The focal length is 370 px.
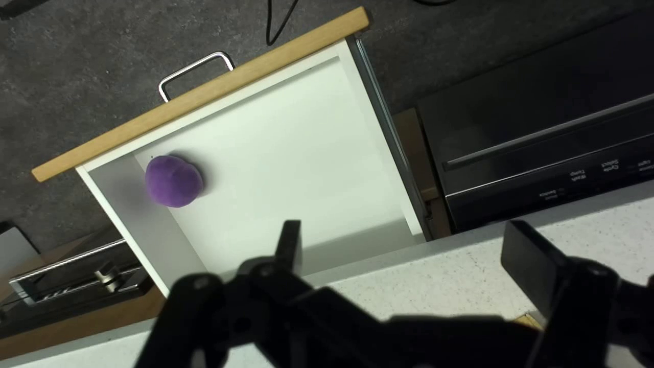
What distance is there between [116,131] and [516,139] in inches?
19.38

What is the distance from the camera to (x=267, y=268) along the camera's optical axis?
11.5 centimetres

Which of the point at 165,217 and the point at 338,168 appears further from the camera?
the point at 165,217

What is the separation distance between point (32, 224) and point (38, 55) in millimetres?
752

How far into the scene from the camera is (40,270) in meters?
0.956

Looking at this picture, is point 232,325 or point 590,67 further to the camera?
point 590,67

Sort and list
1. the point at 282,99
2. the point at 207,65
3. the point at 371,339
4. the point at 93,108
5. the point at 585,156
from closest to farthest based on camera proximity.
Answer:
the point at 371,339 → the point at 585,156 → the point at 282,99 → the point at 207,65 → the point at 93,108

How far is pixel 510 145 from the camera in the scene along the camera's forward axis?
0.478 metres

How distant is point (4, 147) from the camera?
5.005 feet

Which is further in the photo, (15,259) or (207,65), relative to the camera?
(15,259)

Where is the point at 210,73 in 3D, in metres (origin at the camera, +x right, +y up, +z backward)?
(-0.392, 0.370, -1.245)

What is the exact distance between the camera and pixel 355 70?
387mm

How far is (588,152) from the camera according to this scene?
15.11 inches

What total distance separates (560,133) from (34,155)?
1.815 m

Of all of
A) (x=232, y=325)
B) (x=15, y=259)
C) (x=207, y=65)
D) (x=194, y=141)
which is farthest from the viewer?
(x=15, y=259)

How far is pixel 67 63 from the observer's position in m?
1.331

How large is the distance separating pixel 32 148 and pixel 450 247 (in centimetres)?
174.0

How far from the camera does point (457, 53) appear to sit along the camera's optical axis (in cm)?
107.0

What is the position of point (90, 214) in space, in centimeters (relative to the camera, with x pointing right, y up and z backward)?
(-100.5, -12.8, -158.6)

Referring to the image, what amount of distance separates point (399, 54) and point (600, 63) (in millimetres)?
549

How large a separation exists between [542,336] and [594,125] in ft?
1.485

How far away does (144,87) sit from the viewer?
1.317 m

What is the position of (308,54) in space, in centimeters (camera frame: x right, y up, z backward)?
(-2.0, 12.8, -36.9)
